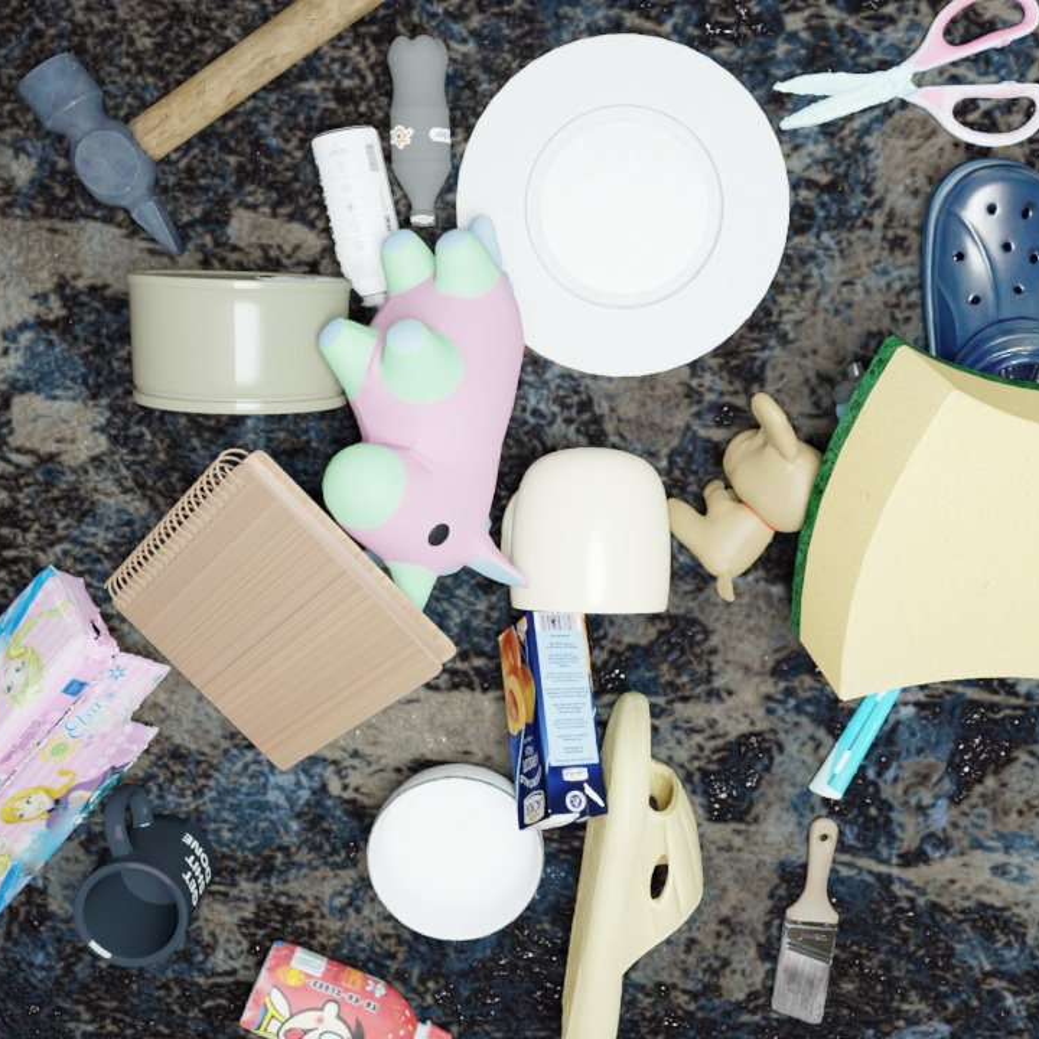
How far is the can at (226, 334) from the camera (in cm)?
77.8
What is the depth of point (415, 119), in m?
0.784
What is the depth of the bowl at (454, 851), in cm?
87.3
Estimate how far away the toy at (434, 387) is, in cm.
78.3
